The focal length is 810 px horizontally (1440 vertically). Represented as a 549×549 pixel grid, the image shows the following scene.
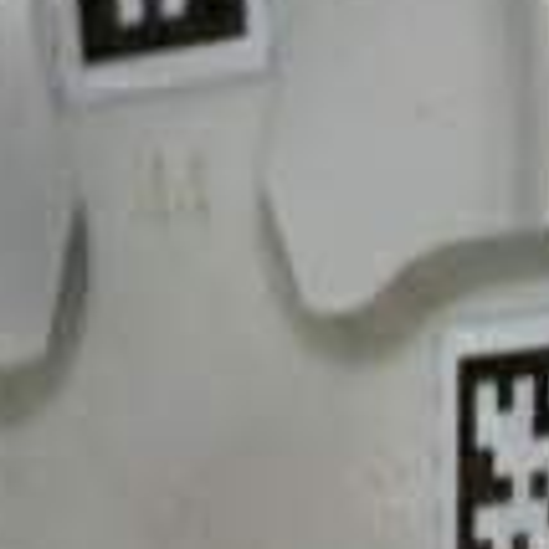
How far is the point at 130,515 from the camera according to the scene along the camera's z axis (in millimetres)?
101

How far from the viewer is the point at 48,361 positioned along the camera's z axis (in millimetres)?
103

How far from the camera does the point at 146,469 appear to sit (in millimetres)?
100

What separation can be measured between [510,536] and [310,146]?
4.30 inches

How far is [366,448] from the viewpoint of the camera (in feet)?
0.343

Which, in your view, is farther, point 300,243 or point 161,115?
point 300,243

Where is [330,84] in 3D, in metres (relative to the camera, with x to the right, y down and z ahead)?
(0.014, -0.028, 0.208)

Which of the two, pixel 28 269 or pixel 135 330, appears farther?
pixel 28 269

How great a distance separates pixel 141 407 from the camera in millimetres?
99

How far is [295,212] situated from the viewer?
0.697ft

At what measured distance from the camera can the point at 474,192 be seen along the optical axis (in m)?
0.219

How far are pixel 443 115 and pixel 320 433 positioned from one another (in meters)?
0.123

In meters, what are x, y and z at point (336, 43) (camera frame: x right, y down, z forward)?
(0.016, -0.033, 0.207)

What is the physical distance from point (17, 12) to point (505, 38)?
123 mm

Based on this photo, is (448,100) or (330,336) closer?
(330,336)

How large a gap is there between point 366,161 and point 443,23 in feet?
0.091

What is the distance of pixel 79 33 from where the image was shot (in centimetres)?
9.0

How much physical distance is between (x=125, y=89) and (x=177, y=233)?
1.1 cm

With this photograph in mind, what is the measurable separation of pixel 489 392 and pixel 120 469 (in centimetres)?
4.7

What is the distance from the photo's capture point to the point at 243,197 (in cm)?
9.7

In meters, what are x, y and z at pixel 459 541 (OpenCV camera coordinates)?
(0.024, 0.019, 0.109)
